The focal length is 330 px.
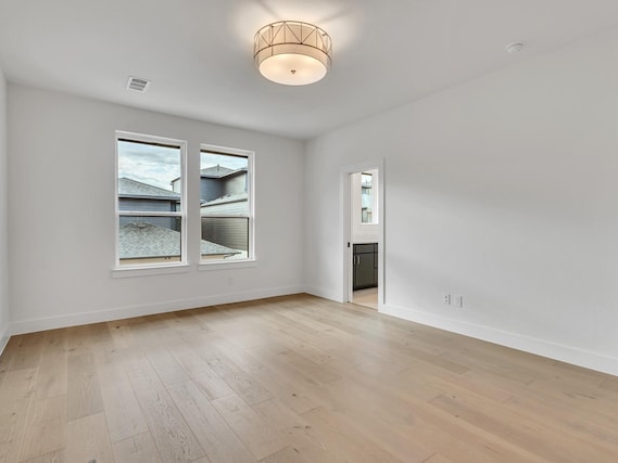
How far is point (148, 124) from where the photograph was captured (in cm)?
443

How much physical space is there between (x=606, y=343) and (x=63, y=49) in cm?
522

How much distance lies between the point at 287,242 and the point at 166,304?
2162 mm

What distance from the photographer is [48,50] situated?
2934 mm

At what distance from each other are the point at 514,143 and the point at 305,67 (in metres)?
2.16

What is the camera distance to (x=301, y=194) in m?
5.97

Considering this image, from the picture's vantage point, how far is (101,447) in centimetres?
181

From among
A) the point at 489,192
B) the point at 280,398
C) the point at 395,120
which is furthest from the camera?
the point at 395,120

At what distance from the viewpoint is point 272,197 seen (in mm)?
5630

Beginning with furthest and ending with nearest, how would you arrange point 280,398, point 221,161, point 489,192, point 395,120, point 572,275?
point 221,161
point 395,120
point 489,192
point 572,275
point 280,398

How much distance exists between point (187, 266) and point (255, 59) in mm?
3172

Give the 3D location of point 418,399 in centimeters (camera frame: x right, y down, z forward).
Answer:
(76, 117, 229)

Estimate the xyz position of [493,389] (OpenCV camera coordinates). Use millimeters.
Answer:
(1357, 1166, 2411)

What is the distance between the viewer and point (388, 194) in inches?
173

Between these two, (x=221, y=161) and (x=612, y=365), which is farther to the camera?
(x=221, y=161)

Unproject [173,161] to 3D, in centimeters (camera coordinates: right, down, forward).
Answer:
(-196, -102, 476)

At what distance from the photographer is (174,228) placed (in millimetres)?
4754

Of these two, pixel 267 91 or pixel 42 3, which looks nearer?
pixel 42 3

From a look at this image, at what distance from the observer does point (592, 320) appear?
2721 millimetres

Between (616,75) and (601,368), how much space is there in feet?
7.71

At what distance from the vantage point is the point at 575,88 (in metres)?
2.79

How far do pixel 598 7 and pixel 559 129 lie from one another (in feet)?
2.98

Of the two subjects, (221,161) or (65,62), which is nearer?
(65,62)
